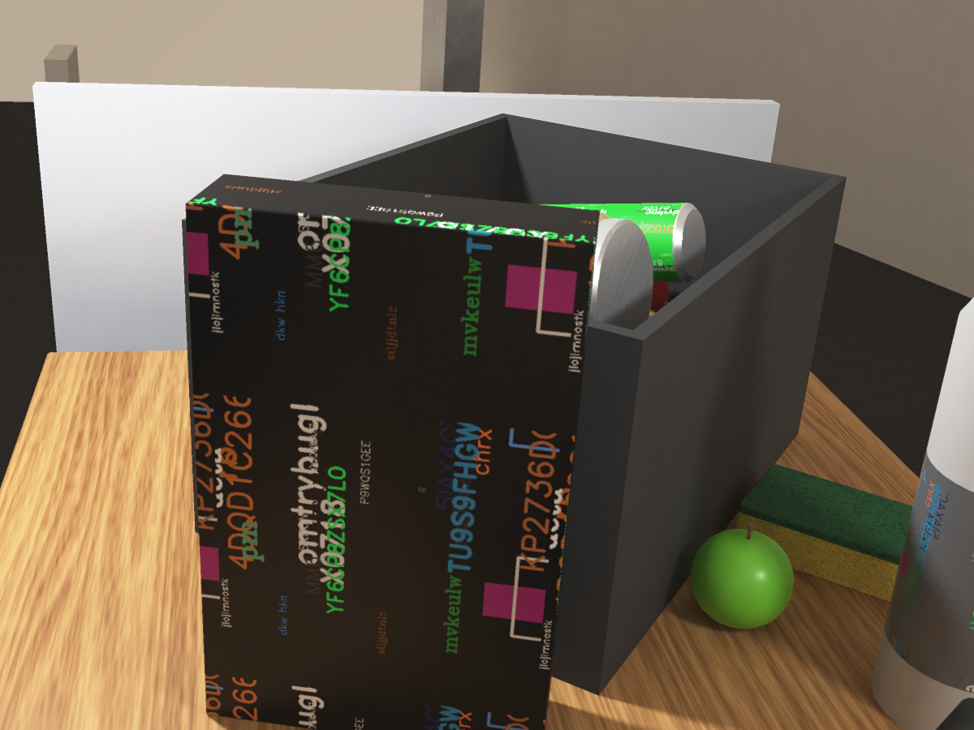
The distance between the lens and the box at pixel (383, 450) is 572 millimeters.
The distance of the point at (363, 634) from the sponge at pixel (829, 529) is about 345 millimeters.
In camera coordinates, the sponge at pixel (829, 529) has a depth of 800 millimeters.
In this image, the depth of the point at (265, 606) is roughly 617 millimeters.
